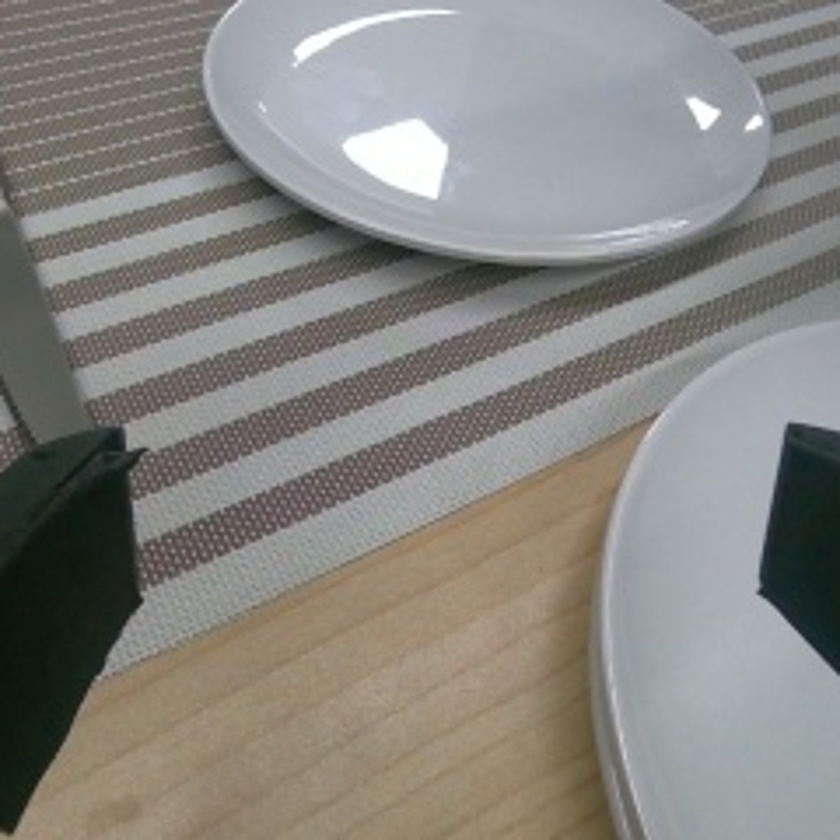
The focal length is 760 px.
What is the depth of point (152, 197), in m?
0.245
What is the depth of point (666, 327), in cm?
22.6
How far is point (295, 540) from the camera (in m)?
0.176
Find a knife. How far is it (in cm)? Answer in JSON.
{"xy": [8, 320], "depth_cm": 20.4}
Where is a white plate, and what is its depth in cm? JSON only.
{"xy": [498, 131], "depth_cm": 27.3}
